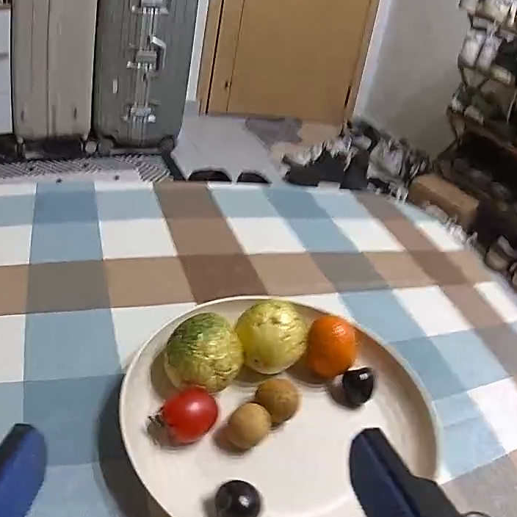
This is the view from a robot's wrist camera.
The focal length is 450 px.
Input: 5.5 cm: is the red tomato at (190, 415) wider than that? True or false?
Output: false
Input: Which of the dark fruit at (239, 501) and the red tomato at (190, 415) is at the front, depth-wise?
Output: dark fruit
